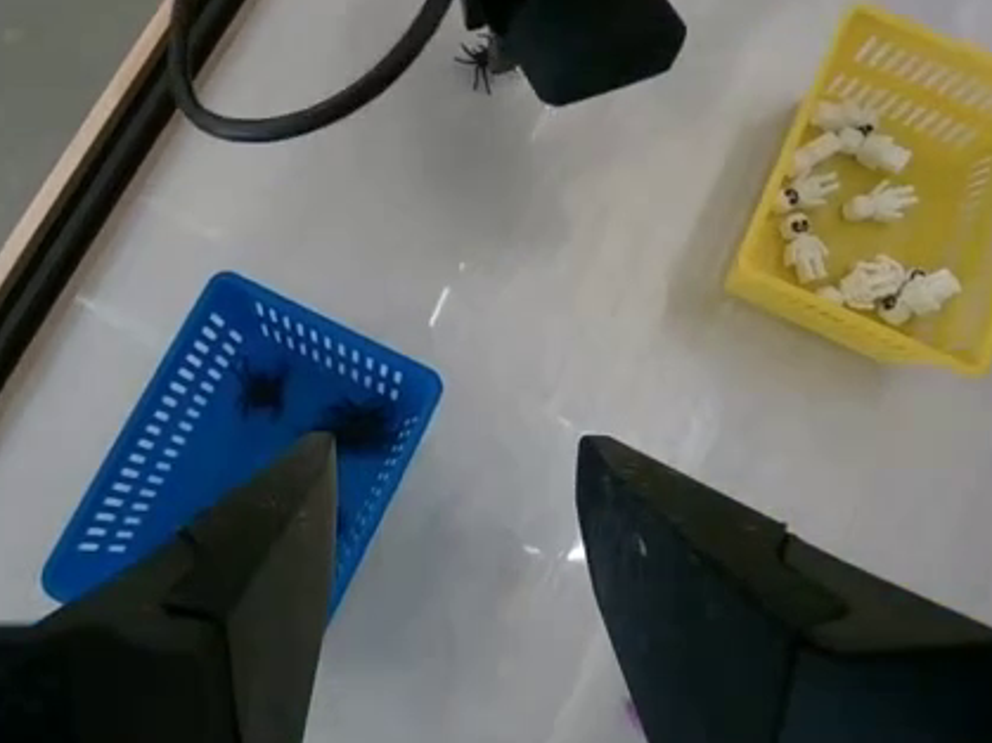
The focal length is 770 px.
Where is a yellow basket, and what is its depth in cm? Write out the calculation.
Location: (981, 114)
Opposite edges: (849, 346), (972, 45)
Size in pixels = sqrt((972 - 849)^2 + (346 - 45)^2) = 325 px
True size: about 15.2 cm
Depth = focal length * true size / size in pixels = 770 * 15.2 / 325 = 36.0 cm
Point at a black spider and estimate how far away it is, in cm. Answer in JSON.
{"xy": [266, 384], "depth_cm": 37.8}
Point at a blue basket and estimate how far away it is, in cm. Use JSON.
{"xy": [197, 441], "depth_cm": 37.2}
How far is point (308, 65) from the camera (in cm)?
42.6
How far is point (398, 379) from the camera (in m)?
0.342
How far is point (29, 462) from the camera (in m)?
0.379
